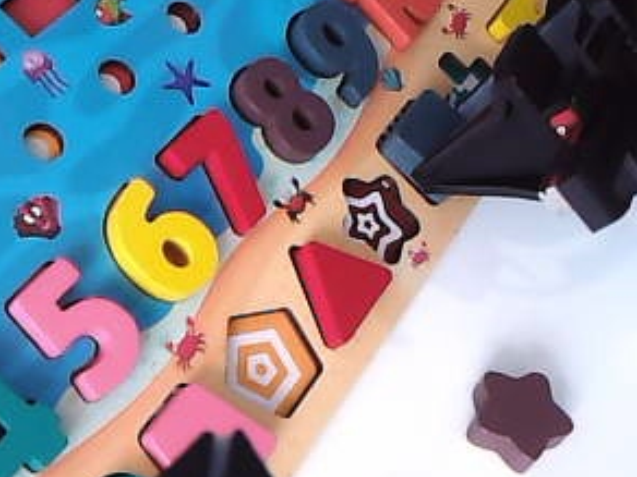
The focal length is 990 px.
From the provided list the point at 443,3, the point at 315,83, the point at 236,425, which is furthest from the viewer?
the point at 443,3

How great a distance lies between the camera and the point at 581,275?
37.9 cm

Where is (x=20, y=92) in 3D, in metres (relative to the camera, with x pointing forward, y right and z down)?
(0.300, -0.090, -0.044)

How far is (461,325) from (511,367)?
0.023 m

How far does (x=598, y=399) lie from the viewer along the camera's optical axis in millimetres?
353

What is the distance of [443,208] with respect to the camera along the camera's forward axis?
371mm

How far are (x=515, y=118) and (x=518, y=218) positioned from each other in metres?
0.095

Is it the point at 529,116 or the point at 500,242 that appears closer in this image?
the point at 529,116

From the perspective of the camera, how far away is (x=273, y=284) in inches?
12.68

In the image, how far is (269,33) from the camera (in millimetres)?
358

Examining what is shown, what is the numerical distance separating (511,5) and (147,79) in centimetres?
18.1

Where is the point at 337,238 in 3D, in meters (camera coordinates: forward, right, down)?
(0.341, 0.006, 0.000)

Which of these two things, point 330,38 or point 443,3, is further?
point 443,3

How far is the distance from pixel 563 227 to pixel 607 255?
2.0 centimetres

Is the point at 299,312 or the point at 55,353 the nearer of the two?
the point at 55,353

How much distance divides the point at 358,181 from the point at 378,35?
6.6 cm

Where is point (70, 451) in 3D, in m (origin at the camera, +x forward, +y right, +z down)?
(0.268, -0.068, 0.059)

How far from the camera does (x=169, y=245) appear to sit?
0.303m

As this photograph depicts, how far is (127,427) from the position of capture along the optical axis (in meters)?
0.279

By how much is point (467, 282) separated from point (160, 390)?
0.127m

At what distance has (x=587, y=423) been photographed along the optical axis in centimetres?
34.7

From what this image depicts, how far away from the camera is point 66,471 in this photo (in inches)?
10.45

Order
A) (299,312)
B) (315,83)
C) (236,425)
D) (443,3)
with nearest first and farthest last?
(236,425)
(299,312)
(315,83)
(443,3)
